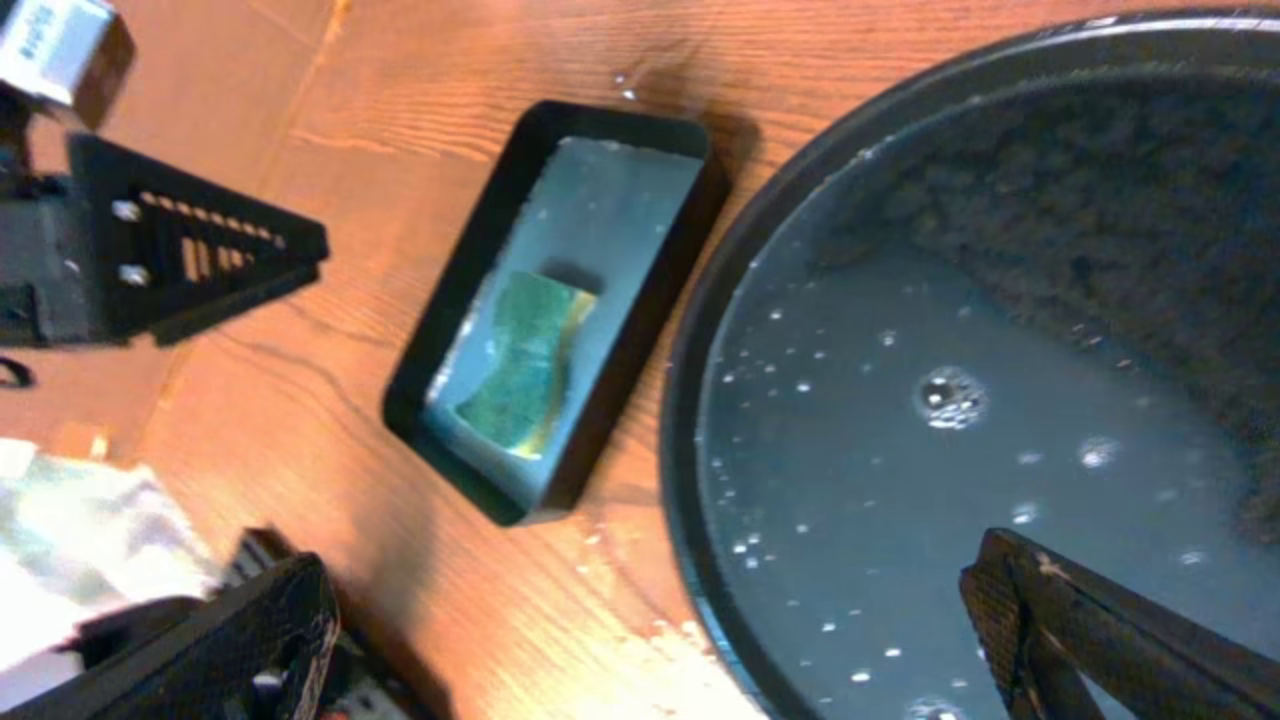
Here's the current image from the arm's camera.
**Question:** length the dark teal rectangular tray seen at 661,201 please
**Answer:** I'd guess 277 mm.

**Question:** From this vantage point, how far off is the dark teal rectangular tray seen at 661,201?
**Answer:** Looks like 429 mm.

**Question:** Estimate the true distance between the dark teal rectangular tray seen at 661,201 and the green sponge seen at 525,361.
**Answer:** They're about 138 mm apart.

